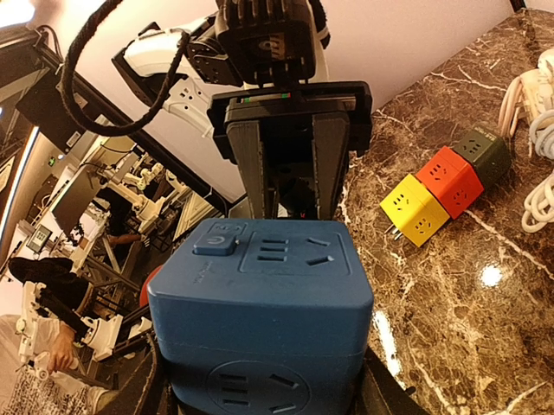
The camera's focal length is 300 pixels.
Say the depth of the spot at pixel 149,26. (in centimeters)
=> It's roughly 40.0 centimeters from the lens.
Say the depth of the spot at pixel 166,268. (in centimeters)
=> It's roughly 8.0 centimeters from the lens.
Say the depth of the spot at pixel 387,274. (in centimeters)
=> It's roughly 36.6 centimeters from the lens.
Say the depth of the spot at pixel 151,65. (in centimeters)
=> It's roughly 36.2 centimeters from the lens.
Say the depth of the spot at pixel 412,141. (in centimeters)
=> It's roughly 48.3 centimeters from the lens.
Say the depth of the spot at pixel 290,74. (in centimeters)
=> It's roughly 13.1 centimeters from the lens.
